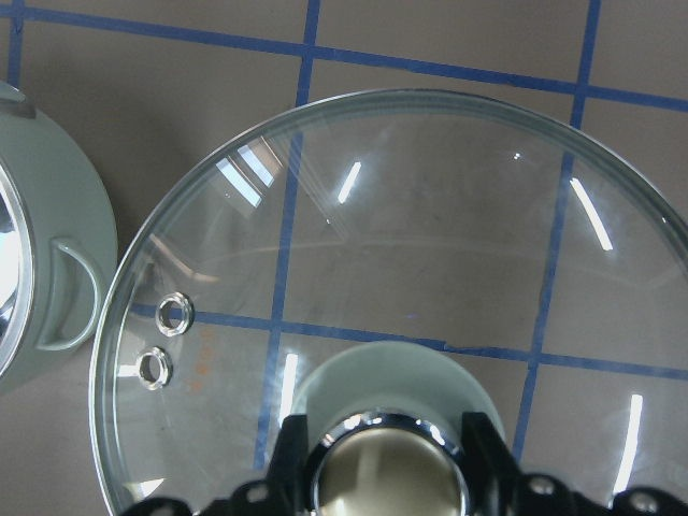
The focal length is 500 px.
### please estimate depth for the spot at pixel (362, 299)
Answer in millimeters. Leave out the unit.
394

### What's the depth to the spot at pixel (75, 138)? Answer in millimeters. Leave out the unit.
419

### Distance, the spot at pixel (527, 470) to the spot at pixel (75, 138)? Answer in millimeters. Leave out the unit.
489

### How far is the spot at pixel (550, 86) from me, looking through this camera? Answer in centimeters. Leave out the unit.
42.4

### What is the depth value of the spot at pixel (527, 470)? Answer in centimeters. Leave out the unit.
44.5

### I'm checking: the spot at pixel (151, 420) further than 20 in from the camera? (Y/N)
N

